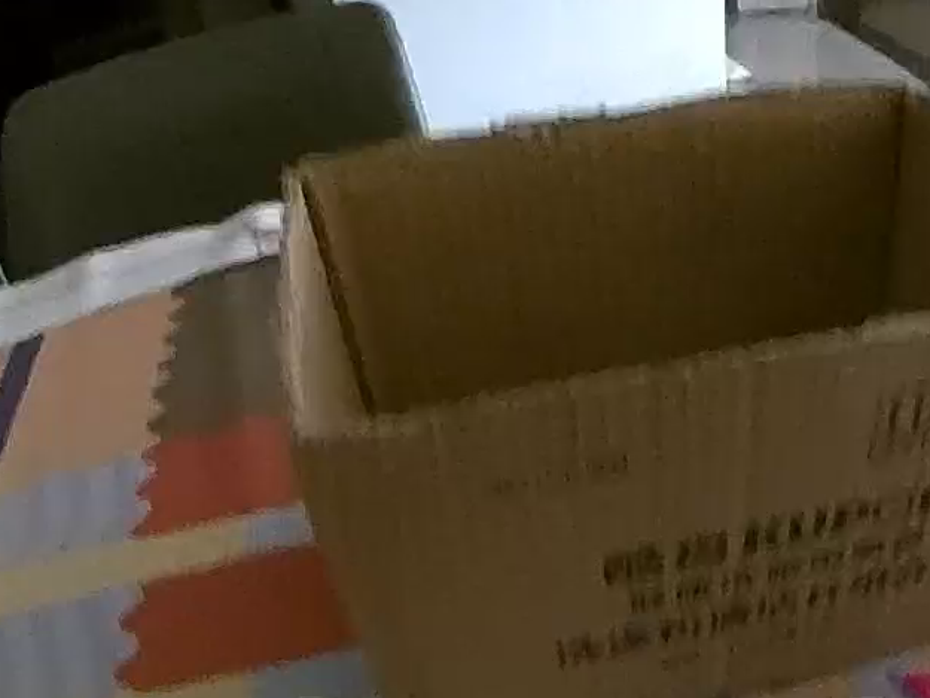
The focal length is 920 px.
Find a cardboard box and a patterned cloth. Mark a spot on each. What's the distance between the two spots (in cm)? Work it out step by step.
Cardboard box: at (686, 407), depth ≈ 20.1 cm
Patterned cloth: at (33, 615), depth ≈ 35.2 cm
Gap in the image plane ≈ 28.0 cm
Depth gap = 35.2 − 20.1 = 15.1 cm
Distance = √(gap in the image plane² + depth gap²) = √(28.0² + 15.1²) = 31.8 cm
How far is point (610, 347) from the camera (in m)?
0.362
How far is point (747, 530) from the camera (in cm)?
23.6
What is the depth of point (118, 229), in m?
0.676
